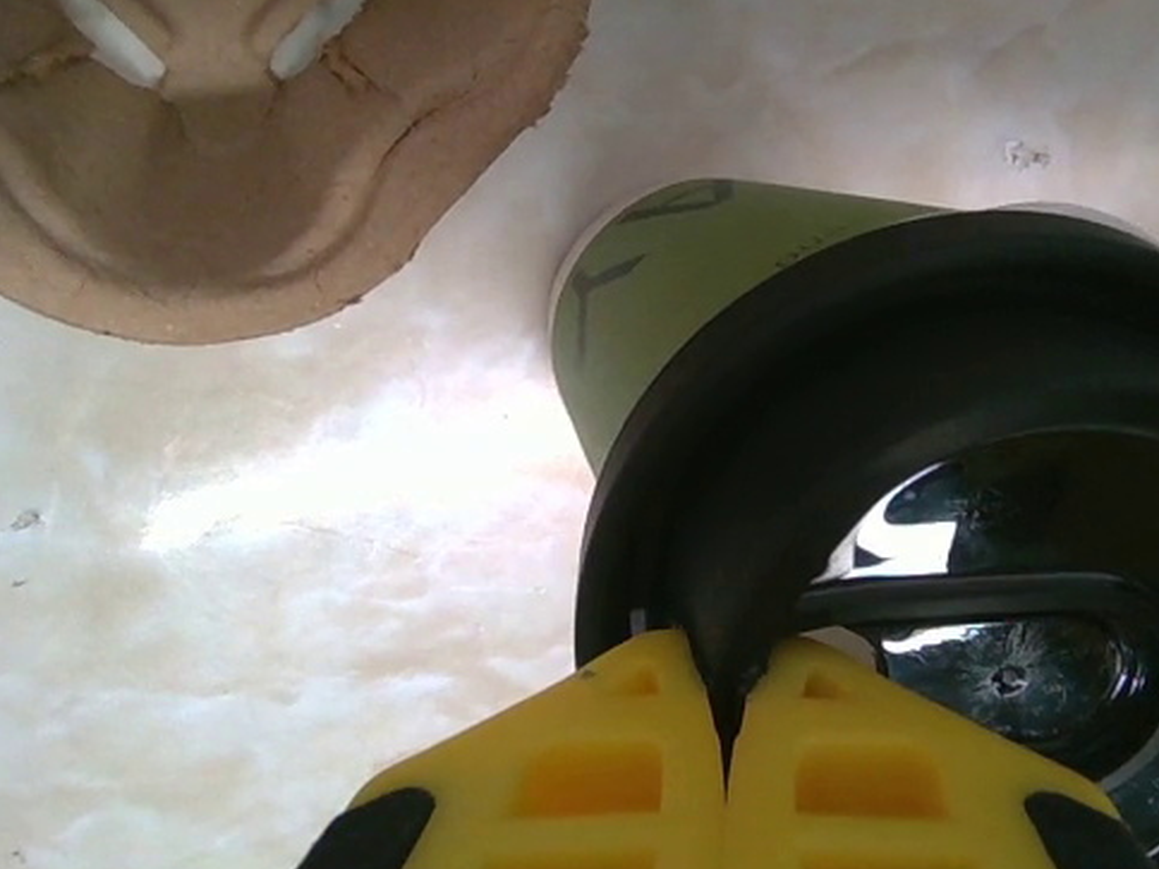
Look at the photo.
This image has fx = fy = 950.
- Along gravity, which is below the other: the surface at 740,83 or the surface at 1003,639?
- the surface at 740,83
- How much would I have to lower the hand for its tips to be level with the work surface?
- 4.9 inches
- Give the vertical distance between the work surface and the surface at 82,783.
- 0.0 inches
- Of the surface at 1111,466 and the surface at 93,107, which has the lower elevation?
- the surface at 93,107
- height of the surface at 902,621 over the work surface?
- 5.2 inches
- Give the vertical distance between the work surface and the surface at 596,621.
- 4.5 inches
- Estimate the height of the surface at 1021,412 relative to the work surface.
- 5.3 inches
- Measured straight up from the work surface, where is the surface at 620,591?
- 4.5 inches
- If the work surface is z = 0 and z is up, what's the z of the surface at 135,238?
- 1.4 inches
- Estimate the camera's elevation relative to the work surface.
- 7.7 inches
